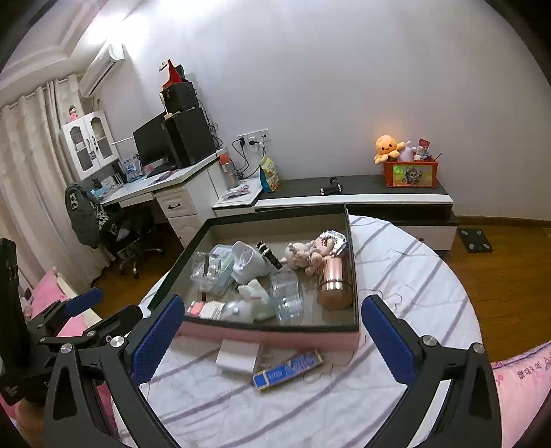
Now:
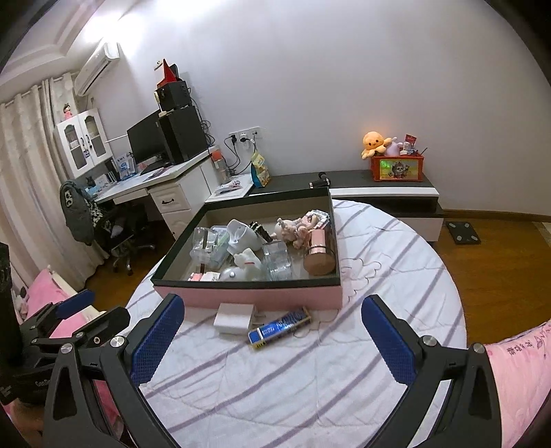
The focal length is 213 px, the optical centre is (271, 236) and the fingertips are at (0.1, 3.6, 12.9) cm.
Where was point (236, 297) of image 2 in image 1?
[240, 335]
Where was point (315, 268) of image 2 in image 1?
[329, 301]
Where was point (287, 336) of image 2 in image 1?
[296, 380]
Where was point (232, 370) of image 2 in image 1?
[236, 413]
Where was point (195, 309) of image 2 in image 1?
[196, 340]
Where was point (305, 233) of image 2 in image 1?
[319, 262]
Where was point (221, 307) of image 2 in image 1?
[224, 344]
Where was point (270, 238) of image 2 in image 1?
[280, 264]
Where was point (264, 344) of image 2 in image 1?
[271, 388]
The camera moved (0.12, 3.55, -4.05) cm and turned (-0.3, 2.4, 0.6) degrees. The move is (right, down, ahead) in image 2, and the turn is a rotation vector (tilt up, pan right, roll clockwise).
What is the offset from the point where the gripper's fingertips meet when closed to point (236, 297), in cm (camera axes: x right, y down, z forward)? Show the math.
In image 1: (240, 335)
Lens distortion: too large to triangulate
Estimated depth ≈ 26.1 cm
Right of the camera ≈ -4.4 cm
Down from the camera ≈ 7.8 cm
Offset = (right, down, depth) - fingertips = (-4.4, 7.8, 26.1) - (0.1, 3.6, 12.9) = (-4.5, 4.2, 13.2) cm
Between the fingers? no
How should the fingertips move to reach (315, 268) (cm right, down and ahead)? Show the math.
In image 1: (329, 301)
Lens distortion: too large to triangulate
Estimated depth ≈ 28.3 cm
Right of the camera ≈ 6.0 cm
Down from the camera ≈ 4.3 cm
Offset = (right, down, depth) - fingertips = (6.0, 4.3, 28.3) - (0.1, 3.6, 12.9) = (5.9, 0.7, 15.4) cm
Between the fingers? no
